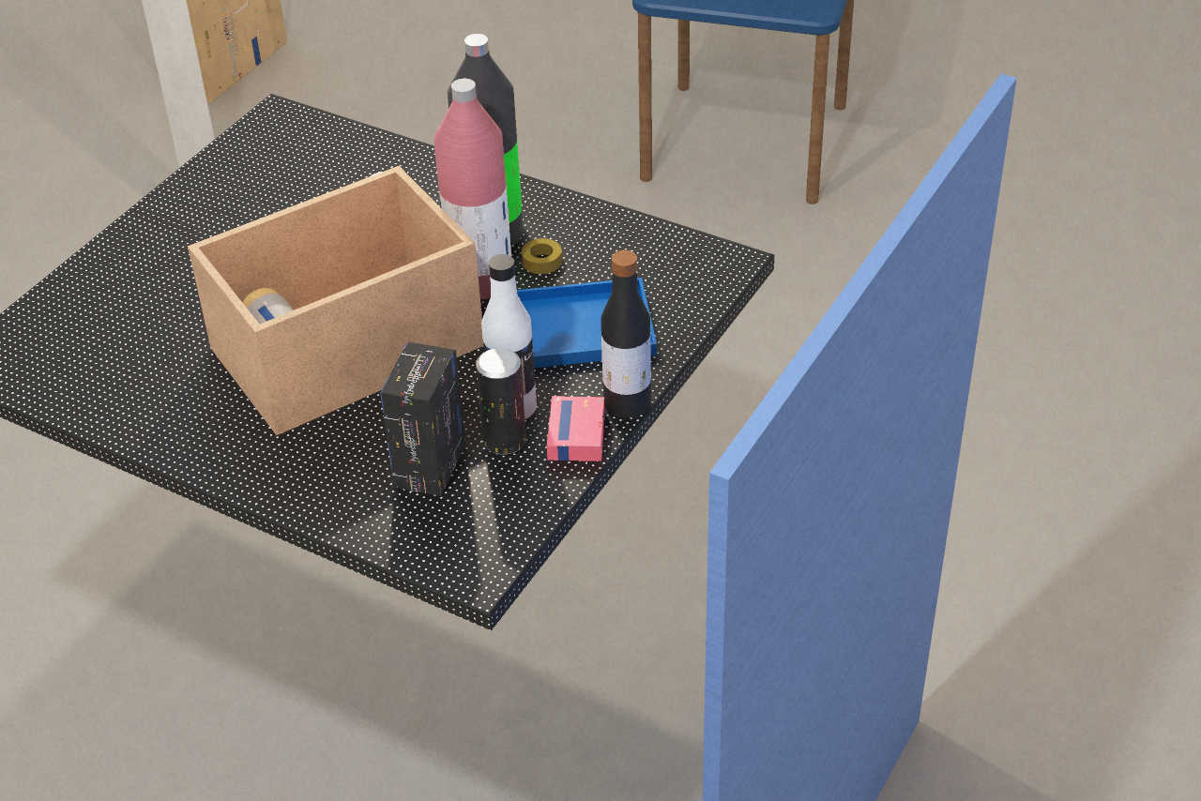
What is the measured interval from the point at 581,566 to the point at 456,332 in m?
1.016

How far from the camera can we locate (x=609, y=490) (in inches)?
134.04

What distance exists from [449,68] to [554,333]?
2.234m

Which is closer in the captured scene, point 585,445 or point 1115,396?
point 585,445

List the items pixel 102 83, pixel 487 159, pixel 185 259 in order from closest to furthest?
pixel 487 159 < pixel 185 259 < pixel 102 83

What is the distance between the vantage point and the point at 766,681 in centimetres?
203.5

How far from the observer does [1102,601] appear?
3.174 m

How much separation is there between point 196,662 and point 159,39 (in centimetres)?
129.8

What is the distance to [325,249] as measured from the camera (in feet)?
7.838

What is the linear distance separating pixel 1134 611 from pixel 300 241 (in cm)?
164.2

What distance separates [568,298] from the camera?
2.443 metres

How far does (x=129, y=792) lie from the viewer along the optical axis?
2934 millimetres

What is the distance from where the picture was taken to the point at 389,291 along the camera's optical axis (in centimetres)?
223.3

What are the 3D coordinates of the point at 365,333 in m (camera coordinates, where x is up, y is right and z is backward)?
(0.083, -0.291, -2.251)

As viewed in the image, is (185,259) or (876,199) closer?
(185,259)

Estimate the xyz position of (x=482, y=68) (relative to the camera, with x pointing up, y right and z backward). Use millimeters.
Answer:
(430, -153, -2357)

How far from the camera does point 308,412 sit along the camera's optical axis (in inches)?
89.53
